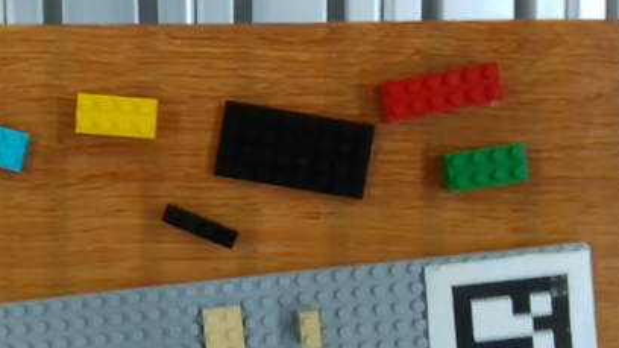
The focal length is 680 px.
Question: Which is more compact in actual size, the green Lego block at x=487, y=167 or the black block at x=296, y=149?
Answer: green Lego block

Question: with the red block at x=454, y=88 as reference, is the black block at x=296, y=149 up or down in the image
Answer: down

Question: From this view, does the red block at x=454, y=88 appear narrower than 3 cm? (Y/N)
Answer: Y

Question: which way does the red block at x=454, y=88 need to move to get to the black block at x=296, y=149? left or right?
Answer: left

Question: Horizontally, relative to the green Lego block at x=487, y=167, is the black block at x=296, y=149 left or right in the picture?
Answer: left

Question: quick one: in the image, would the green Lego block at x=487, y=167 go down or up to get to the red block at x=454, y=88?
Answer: up

